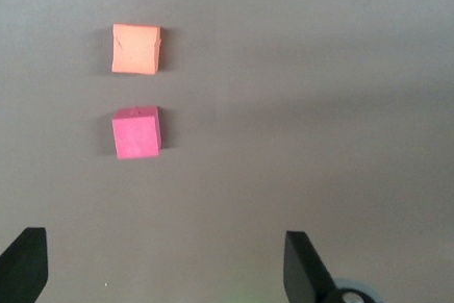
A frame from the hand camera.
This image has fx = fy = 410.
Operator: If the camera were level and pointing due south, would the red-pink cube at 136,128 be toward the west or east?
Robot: East
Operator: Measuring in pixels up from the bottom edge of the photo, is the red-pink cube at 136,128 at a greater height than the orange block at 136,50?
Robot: No
